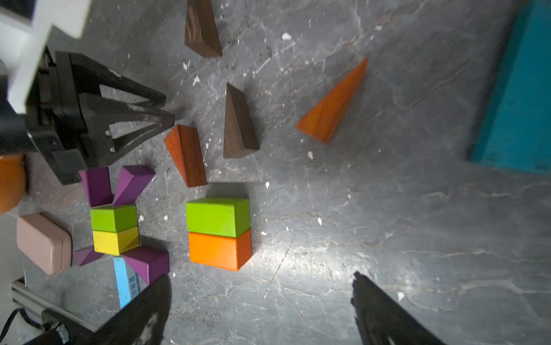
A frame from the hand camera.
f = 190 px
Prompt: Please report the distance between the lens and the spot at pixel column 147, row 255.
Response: 25.6 cm

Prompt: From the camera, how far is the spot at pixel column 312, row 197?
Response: 17.9 cm

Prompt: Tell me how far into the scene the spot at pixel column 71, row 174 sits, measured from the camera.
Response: 15.8 cm

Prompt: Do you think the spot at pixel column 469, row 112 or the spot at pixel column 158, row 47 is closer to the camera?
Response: the spot at pixel column 469, row 112

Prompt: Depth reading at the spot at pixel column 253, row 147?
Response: 18.7 cm

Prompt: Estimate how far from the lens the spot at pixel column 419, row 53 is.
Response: 14.1 cm

